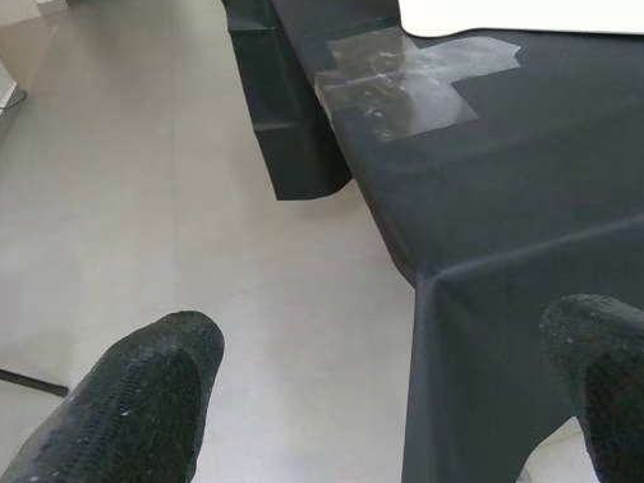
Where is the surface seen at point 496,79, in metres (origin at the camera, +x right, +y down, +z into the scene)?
(0.106, -0.098, 0.312)

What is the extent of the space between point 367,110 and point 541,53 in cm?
11.7

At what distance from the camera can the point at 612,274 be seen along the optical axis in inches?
8.68

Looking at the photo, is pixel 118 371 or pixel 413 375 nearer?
pixel 118 371

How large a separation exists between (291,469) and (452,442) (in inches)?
27.11

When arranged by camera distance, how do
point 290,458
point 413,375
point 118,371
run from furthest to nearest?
1. point 290,458
2. point 413,375
3. point 118,371

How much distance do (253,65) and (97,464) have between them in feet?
3.177

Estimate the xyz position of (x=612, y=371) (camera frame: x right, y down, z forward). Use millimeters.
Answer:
(44, 20, 75)

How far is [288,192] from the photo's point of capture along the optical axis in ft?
3.969

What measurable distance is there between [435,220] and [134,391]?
0.602 feet

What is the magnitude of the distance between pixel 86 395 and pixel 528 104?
0.920 feet

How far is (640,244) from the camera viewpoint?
0.215 meters

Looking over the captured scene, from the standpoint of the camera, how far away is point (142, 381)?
7.4cm

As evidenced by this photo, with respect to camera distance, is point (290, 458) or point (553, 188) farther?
point (290, 458)

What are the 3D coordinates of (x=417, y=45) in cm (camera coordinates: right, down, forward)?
(6.7, -13.8, 36.7)

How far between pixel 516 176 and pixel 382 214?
0.067m

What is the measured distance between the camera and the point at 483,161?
0.259 m

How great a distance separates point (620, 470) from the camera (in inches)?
2.80

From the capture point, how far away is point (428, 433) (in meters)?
0.227

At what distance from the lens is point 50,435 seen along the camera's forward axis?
64mm

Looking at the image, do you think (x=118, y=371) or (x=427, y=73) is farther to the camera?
(x=427, y=73)

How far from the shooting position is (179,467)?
3.02 inches

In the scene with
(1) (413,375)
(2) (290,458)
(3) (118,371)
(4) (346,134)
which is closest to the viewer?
(3) (118,371)
